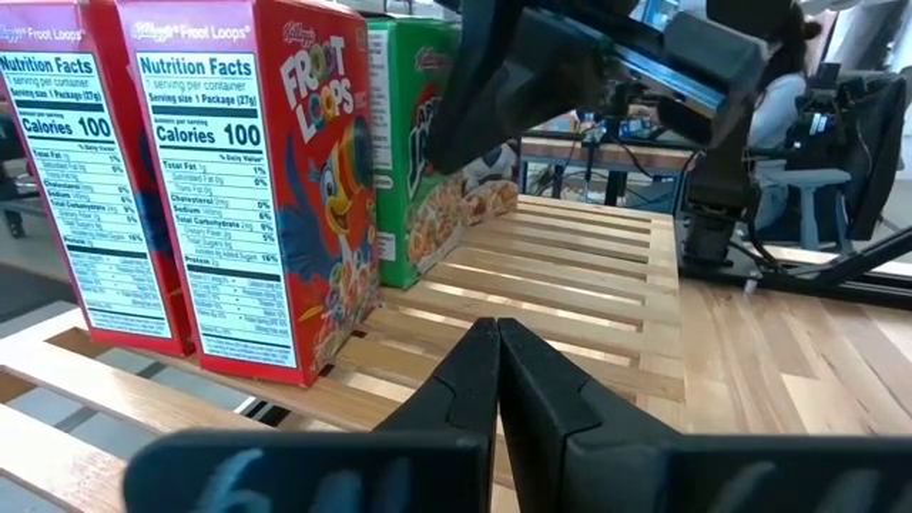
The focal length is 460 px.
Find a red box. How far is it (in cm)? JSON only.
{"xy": [251, 66], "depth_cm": 11.7}
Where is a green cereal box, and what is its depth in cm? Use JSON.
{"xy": [413, 42], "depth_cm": 18.7}
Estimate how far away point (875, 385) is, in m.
0.435
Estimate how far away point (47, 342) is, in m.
0.182
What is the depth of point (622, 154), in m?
1.588
